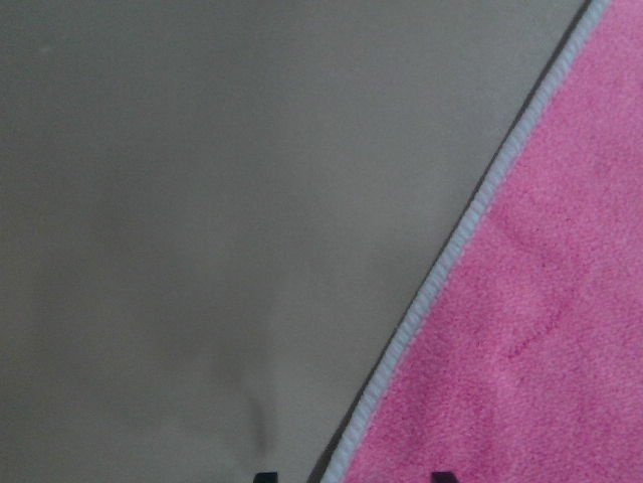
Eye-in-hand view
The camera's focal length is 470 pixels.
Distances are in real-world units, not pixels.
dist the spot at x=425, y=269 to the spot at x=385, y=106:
6.5 centimeters
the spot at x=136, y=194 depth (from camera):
17.0 centimeters
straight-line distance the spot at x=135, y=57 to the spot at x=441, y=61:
11.6 centimeters
